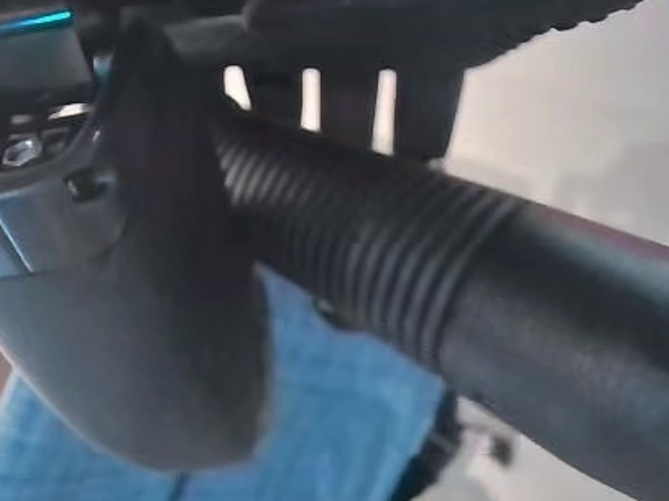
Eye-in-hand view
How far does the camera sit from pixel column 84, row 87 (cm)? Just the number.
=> 6.1
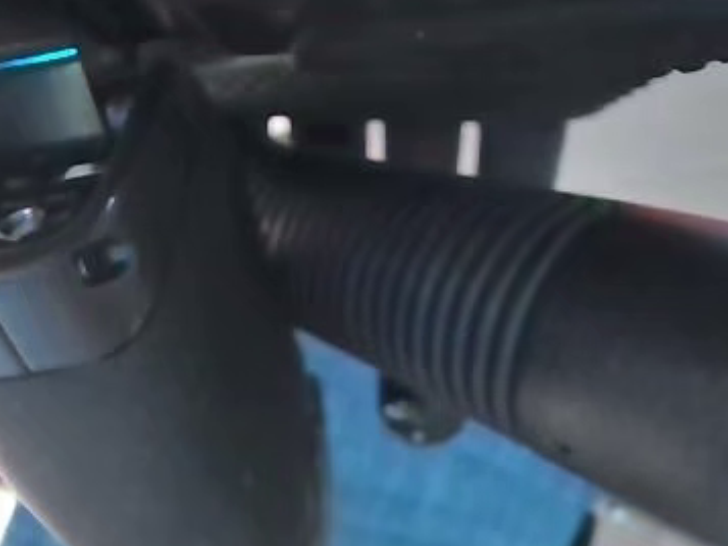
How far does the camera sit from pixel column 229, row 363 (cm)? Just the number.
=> 7.2
